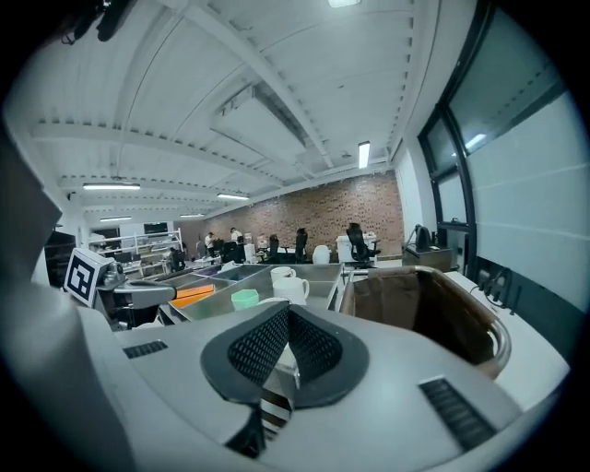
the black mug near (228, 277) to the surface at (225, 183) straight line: not visible
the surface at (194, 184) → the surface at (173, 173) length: 0.92 m
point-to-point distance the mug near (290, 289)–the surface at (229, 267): 0.49 m
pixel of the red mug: not visible
